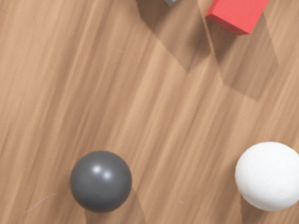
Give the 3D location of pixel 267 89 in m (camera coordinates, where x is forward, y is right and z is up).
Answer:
(0.266, 0.077, 0.015)

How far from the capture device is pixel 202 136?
270 mm

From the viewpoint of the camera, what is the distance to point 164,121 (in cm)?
26.8

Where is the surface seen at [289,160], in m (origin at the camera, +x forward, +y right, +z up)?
(0.236, 0.082, -0.028)

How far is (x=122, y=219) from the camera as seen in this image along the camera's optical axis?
27.7 cm

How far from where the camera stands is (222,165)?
0.897ft

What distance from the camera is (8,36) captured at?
0.843 ft

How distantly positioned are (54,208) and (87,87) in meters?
0.088

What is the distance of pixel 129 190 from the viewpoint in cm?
24.6

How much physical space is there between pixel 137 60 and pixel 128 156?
0.211ft

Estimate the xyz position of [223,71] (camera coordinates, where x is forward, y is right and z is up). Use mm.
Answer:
(264, 48, 26)

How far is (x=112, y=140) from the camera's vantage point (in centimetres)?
26.9

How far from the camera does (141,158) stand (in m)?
0.271

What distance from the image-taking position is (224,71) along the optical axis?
264mm
